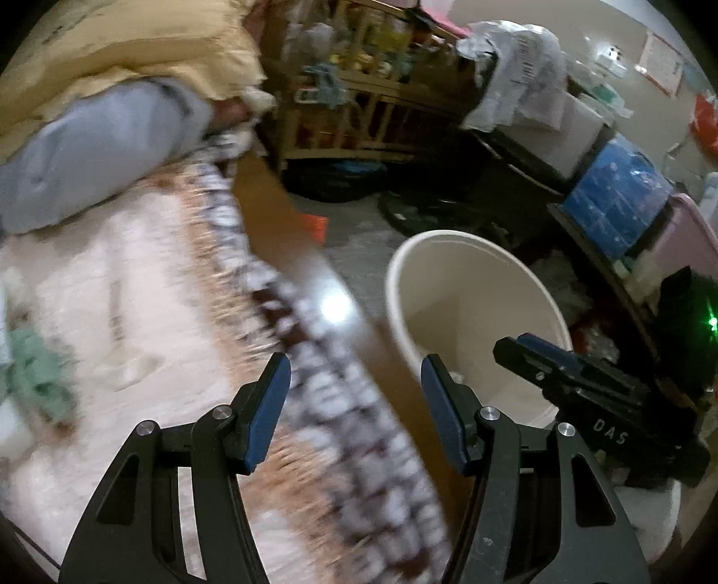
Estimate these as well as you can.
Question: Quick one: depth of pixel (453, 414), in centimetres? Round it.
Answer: 8 cm

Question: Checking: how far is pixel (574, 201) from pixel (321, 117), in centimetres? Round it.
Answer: 90 cm

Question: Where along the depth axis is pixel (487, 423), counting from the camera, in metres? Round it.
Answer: 0.07 m

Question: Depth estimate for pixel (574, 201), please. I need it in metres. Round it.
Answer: 0.66 m

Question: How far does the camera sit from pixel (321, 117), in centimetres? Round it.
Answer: 80 cm

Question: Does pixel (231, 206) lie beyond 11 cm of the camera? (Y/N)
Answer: Y

